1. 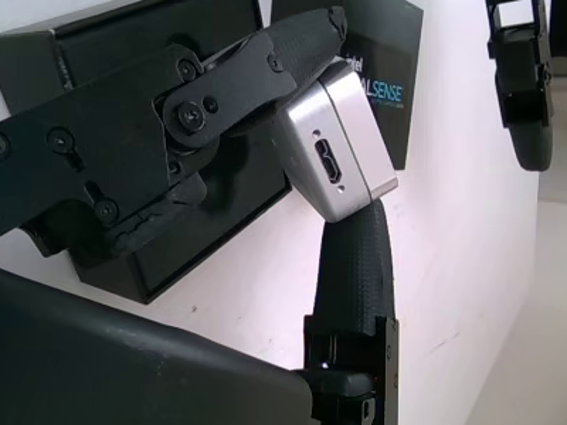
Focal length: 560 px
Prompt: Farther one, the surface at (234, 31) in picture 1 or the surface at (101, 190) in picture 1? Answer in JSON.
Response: {"result": "surface at (234, 31) in picture 1"}

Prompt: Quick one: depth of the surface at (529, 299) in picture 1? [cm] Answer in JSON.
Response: {"result_cm": 107}

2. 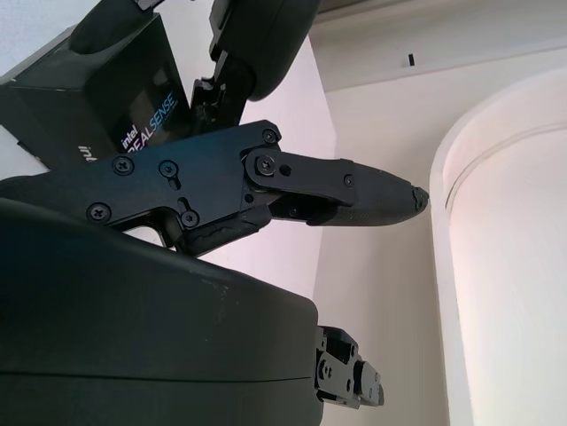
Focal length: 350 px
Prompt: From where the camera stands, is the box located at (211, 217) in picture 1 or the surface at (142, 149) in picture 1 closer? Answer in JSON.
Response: {"result": "surface at (142, 149) in picture 1"}

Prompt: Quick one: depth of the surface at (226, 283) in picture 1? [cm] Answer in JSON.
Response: {"result_cm": 27}

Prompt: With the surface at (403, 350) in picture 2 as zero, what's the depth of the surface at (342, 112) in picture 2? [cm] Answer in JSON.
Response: {"result_cm": 46}

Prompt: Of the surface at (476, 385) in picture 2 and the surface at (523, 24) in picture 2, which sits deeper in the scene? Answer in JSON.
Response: {"result": "surface at (523, 24) in picture 2"}

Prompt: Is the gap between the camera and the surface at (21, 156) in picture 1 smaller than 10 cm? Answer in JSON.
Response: {"result": true}

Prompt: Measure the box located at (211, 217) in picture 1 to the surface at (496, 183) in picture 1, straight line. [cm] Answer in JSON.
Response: {"result_cm": 52}

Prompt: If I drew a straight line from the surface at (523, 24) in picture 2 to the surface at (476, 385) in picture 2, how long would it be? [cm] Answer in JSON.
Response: {"result_cm": 130}

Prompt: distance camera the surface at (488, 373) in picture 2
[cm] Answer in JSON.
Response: {"result_cm": 77}

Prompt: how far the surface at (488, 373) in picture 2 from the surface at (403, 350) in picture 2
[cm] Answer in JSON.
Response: {"result_cm": 19}

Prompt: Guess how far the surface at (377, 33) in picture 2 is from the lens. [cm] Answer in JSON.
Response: {"result_cm": 157}

